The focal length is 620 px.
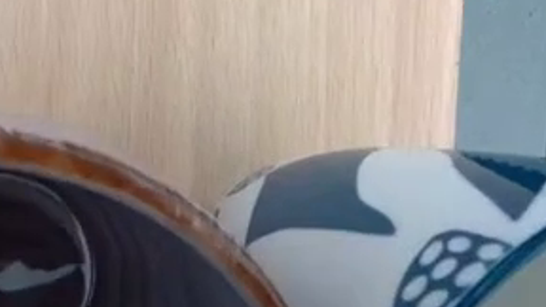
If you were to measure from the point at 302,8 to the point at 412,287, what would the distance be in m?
0.11

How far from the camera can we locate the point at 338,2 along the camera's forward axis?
0.18 meters

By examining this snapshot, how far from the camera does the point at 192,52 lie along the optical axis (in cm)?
16.5

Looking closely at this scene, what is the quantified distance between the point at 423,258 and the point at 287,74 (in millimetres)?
101

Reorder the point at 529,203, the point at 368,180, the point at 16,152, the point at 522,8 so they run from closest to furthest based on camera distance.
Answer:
the point at 16,152 → the point at 529,203 → the point at 368,180 → the point at 522,8

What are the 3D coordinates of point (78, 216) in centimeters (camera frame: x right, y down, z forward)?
(-4.9, 1.6, 14.9)

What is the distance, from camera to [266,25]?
172 mm

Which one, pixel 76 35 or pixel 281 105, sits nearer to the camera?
pixel 76 35

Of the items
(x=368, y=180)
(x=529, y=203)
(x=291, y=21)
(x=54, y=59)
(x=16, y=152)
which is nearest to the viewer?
(x=16, y=152)

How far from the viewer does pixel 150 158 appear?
0.535 feet

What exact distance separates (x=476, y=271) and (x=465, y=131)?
55.52 inches

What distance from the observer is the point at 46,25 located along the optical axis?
0.490 ft

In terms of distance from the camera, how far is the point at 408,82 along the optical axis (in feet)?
0.63

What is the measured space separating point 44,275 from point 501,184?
0.11 metres

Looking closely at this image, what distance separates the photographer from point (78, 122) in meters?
0.15

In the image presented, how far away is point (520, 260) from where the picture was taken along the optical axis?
7.5cm

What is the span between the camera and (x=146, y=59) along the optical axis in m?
0.16

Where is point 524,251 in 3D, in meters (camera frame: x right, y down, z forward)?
(0.029, 0.012, 0.076)

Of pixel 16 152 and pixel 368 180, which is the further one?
pixel 368 180

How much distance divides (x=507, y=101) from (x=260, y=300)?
1.49 metres

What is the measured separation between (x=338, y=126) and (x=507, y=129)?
138.2cm

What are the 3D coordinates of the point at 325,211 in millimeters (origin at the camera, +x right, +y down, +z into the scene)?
(8, 10, 106)
